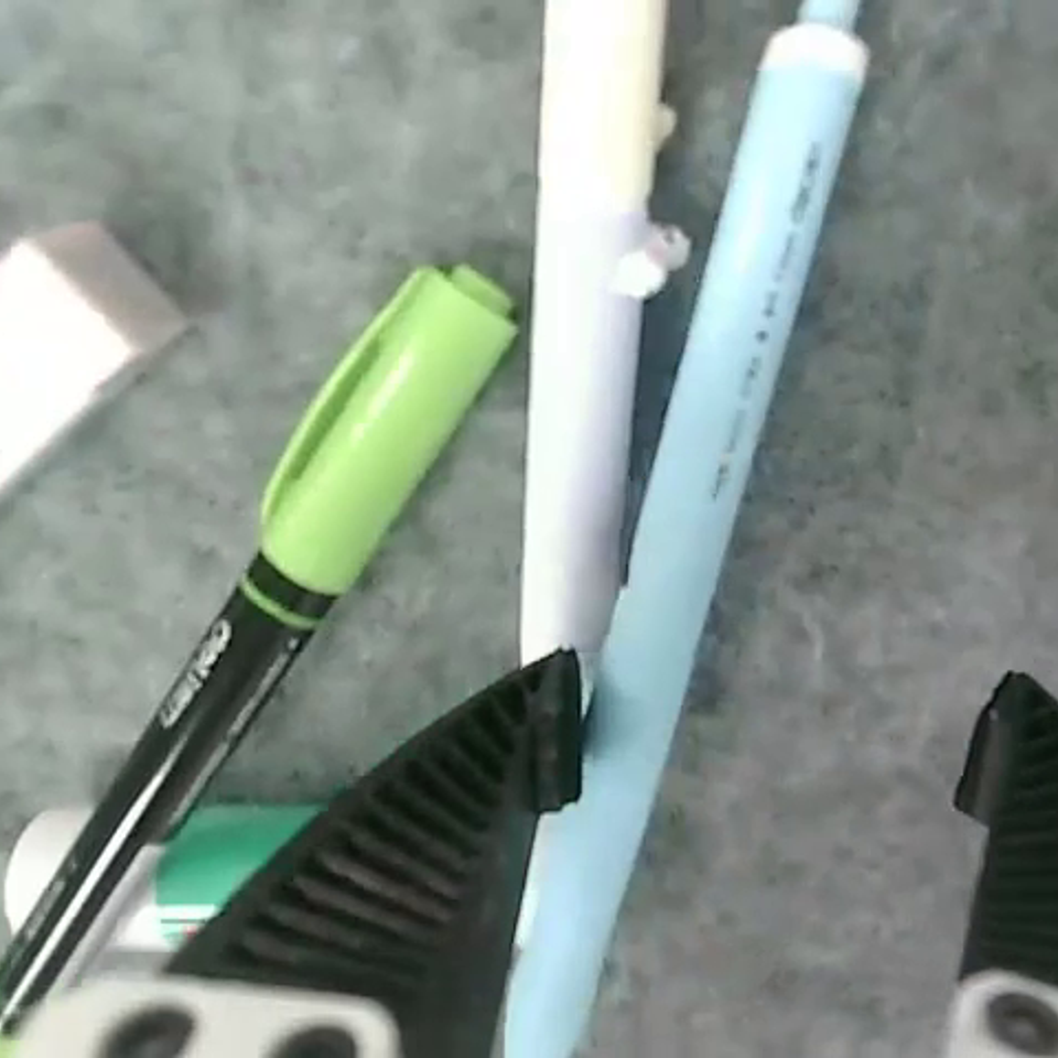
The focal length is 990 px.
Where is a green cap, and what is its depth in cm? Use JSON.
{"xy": [362, 463], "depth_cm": 11.6}
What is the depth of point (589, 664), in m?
0.13
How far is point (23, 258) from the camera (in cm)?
10.5
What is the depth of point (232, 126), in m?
0.11
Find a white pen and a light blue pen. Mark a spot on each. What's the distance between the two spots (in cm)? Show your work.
White pen: at (591, 331), depth: about 11.0 cm
Light blue pen: at (746, 375), depth: about 10.9 cm
Offset across the image: about 1.8 cm
Depth offset = 11.0 - 10.9 = 0.1 cm
Total distance = sqrt(offset across the image^2 + depth offset^2) = sqrt(1.8^2 + 0.1^2) = 1.8 cm
